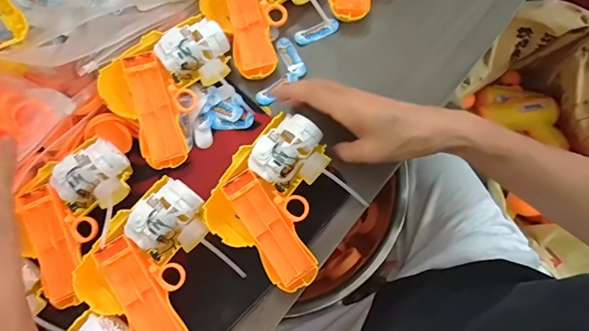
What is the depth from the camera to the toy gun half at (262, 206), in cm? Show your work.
Edges: (319, 128), (223, 243)
True span parallel to the image plane: about 13.9 cm
Apparent span = sqrt((319 - 223)^2 + (243 - 128)^2) = 150 px
Focal length: about 380 px
Distance from the camera = focal length * true span / apparent span = 380 * 13.9 / 150 = 35.2 cm
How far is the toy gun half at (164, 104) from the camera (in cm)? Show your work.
Edges: (112, 111), (225, 33)
True span parallel to the image plane: about 14.3 cm
Apparent span = sqrt((225 - 112)^2 + (111 - 33)^2) = 137 px
Distance from the camera = focal length * true span / apparent span = 380 * 14.3 / 137 = 39.7 cm
